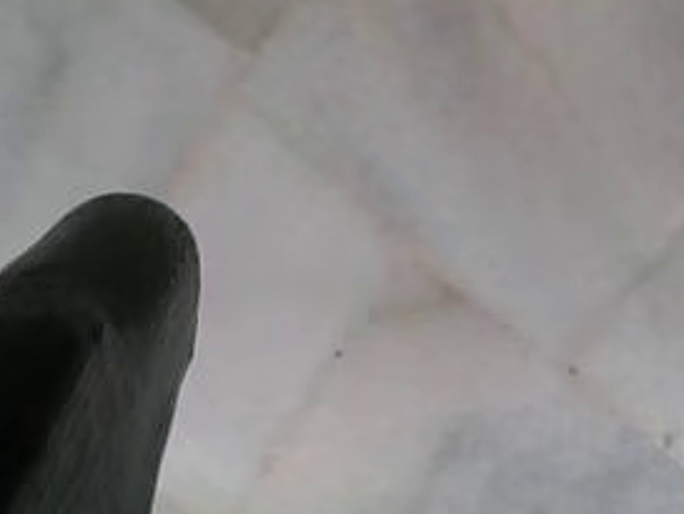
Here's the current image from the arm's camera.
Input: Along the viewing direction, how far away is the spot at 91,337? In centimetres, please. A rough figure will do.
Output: approx. 7 centimetres
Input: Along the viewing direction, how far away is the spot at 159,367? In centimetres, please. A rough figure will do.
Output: approx. 9 centimetres
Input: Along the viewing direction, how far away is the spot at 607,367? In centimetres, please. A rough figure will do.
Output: approx. 61 centimetres
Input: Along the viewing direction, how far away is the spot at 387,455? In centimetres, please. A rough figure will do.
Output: approx. 66 centimetres
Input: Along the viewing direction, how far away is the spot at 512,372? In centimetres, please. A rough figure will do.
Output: approx. 63 centimetres
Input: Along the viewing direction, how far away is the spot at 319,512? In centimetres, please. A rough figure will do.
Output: approx. 68 centimetres
